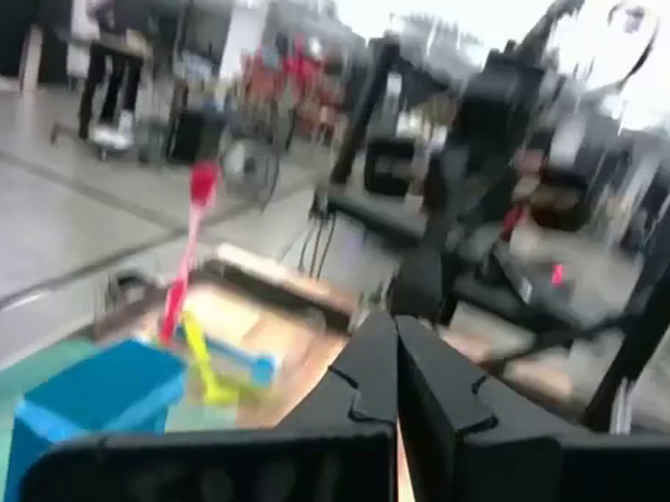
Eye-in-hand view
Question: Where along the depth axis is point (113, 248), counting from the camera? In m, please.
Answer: 2.511 m or so.

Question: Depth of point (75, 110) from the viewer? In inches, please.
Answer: About 174.6 in.

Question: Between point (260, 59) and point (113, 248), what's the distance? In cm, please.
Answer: Best guess: 215.6 cm.

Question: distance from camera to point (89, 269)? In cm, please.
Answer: 227.0 cm from the camera.

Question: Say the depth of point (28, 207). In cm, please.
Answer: It's roughly 264.0 cm from the lens.

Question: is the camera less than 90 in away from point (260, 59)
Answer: No

